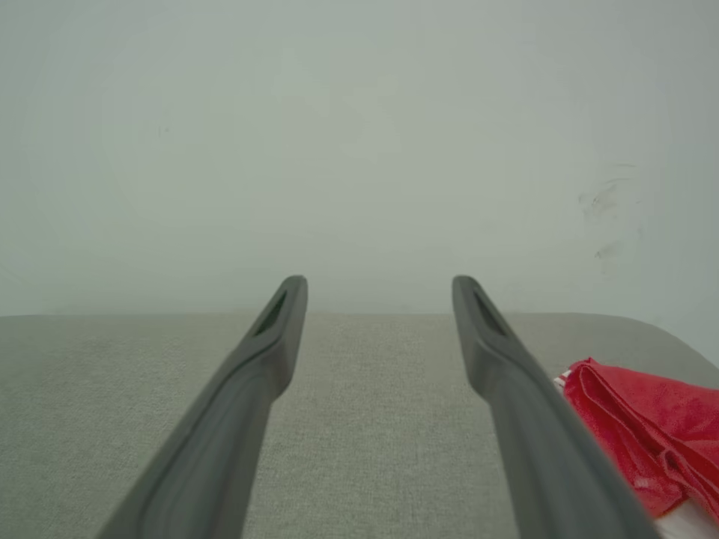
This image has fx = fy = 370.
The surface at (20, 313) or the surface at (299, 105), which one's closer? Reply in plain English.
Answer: That would be the surface at (299, 105).
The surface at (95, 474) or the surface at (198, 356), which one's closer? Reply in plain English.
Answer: That would be the surface at (95, 474).
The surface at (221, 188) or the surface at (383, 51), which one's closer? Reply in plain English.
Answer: That would be the surface at (383, 51).
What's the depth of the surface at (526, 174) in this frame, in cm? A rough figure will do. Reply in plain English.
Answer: 58 cm from the camera.
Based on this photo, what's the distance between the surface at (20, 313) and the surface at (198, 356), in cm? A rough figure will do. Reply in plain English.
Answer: Roughly 72 cm.
